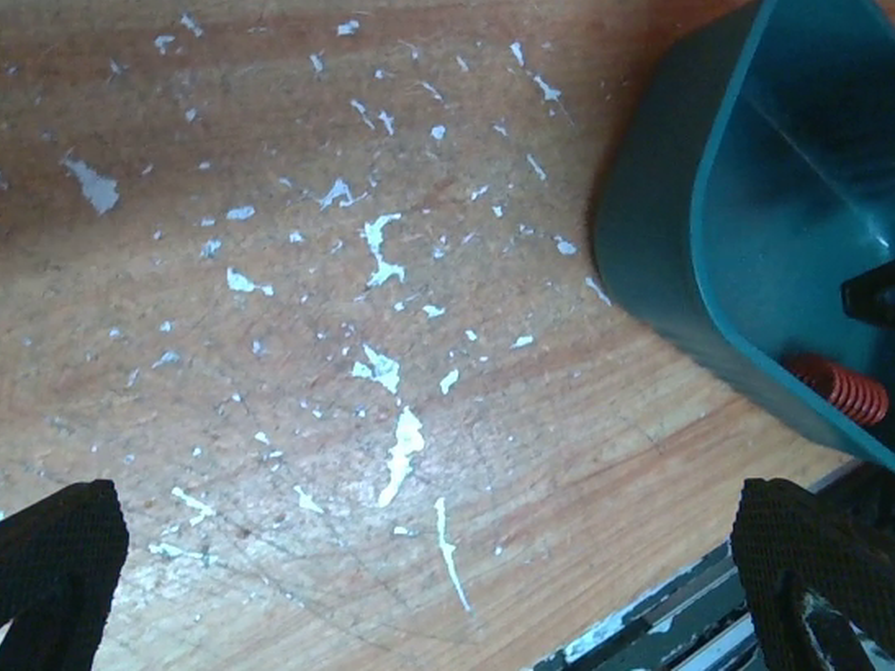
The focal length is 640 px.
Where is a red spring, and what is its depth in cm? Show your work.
Pixel: (859, 396)
Endpoints: (796, 355), (883, 413)
Apparent size = sqrt((883 - 796)^2 + (413 - 355)^2) = 105 px
Actual size ≈ 5.4 cm
Depth = focal length * actual size / apparent size = 640 * 5.4 / 105 = 32.9 cm
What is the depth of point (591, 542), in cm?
28.5
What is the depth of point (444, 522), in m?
0.25
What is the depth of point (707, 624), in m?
0.33
